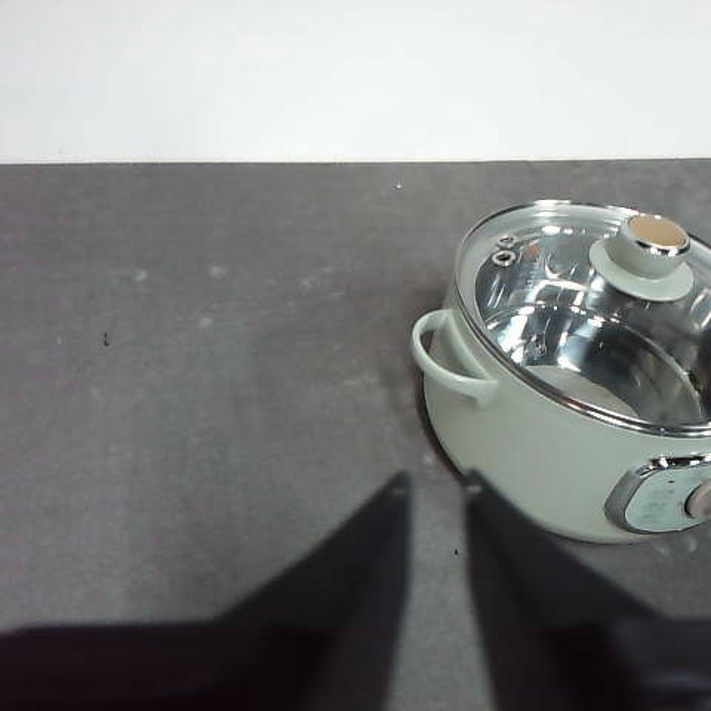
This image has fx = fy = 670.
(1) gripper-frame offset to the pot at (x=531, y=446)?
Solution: right: 0.057 metres; down: 0.125 metres; forward: 0.252 metres
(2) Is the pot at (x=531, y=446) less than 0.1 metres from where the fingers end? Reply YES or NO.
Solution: NO
